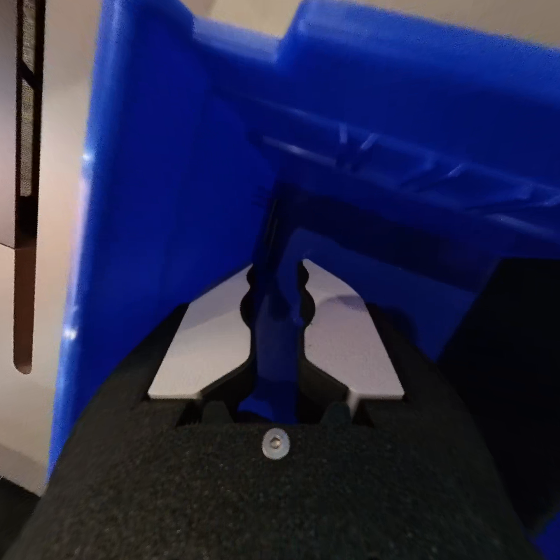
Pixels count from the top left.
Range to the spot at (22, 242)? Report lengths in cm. It's roughly 18.8 cm from the lens.
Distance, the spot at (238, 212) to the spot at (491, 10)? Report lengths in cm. Just about 14.8 cm.
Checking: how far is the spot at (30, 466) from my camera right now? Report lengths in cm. Its depth is about 24.8 cm.
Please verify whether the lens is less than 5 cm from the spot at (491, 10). No
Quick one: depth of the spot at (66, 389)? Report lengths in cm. Maybe 6.5 cm.
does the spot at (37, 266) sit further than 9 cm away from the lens Yes
